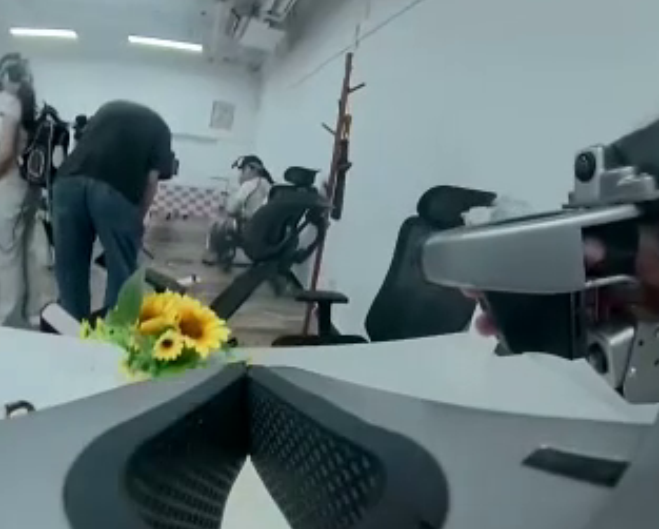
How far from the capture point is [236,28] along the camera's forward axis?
346.2cm

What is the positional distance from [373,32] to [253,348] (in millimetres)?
2239

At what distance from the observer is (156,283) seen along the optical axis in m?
1.087

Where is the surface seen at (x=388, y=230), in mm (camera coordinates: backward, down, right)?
(-1859, -189, 344)

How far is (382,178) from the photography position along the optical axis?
1.915m

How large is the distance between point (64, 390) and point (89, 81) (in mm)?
5843

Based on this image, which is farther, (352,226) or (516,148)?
(352,226)

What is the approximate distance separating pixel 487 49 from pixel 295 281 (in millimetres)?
2558

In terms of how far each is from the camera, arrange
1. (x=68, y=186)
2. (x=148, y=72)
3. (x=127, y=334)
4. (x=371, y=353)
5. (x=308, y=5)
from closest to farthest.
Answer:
(x=127, y=334) → (x=371, y=353) → (x=68, y=186) → (x=308, y=5) → (x=148, y=72)

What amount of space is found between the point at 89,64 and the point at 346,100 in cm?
523.0

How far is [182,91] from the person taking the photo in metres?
4.226

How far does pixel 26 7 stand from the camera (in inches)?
95.47

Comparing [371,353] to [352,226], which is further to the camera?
[352,226]

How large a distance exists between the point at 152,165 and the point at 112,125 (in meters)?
0.243

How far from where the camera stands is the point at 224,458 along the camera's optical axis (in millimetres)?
94

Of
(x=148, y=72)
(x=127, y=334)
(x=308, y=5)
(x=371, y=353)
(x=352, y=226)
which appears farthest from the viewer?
(x=148, y=72)

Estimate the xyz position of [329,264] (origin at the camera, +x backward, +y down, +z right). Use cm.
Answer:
(-253.9, 0.2, 0.2)

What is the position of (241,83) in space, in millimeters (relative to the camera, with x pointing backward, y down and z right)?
(-4482, -2991, -1378)

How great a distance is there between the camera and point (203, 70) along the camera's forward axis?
13.847 feet

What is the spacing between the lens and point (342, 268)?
7.739ft

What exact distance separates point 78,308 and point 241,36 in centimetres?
407.8

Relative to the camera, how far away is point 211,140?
4.607 m
